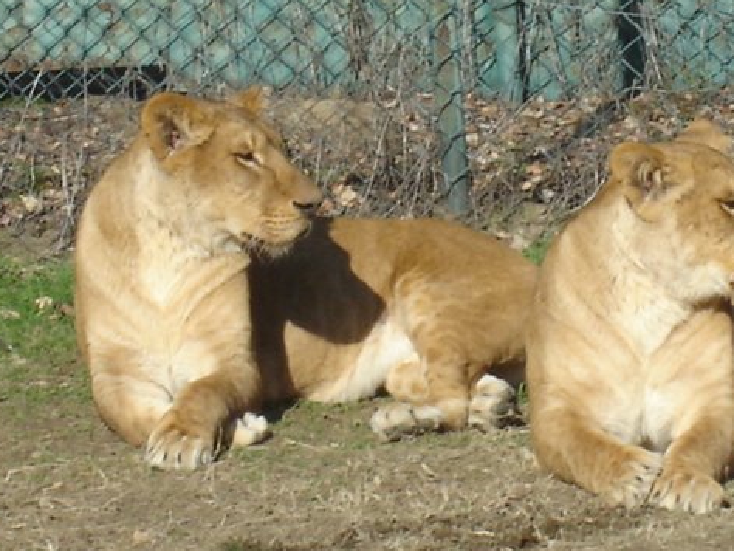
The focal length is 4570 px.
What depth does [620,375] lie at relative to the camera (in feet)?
33.6

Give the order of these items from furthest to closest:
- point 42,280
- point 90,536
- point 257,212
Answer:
point 42,280 → point 257,212 → point 90,536

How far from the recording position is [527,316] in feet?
38.3

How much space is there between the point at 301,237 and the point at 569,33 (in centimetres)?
504

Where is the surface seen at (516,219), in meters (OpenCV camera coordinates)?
(0.51, -0.19, 15.65)

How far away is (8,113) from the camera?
16.4m

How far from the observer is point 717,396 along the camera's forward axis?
33.1 feet

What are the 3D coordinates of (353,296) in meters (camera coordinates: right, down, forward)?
(-0.04, 0.06, 12.36)

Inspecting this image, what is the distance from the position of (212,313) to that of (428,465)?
3.23ft

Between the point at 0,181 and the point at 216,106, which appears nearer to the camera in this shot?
the point at 216,106

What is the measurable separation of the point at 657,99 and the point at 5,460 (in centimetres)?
624

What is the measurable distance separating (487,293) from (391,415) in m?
1.08

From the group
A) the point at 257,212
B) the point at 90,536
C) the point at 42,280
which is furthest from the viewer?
the point at 42,280

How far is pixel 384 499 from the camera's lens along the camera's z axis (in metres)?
9.94

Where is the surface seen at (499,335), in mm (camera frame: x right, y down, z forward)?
(353, 159, 12169)

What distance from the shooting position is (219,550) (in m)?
9.11

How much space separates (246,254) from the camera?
1156cm

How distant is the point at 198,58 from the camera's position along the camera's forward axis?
1631 centimetres

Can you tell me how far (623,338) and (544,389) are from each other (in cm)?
24

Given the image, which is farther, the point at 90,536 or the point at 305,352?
the point at 305,352

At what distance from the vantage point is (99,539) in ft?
30.5

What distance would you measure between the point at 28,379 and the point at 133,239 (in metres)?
1.08
